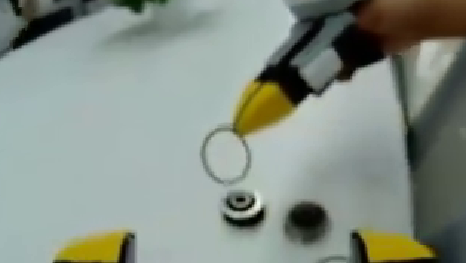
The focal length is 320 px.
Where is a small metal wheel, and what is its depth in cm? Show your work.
Position in the image: (242, 205)
Edges: (221, 208), (264, 208)
Span in pixels = 264 − 221 = 43 px
Physical span ≈ 4.1 cm
Distance from the camera = focal length × physical span ÷ span in pixels = 320 × 4.1 ÷ 43 = 30.5 cm
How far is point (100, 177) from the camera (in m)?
0.361
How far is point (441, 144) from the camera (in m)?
0.325
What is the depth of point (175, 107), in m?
0.505
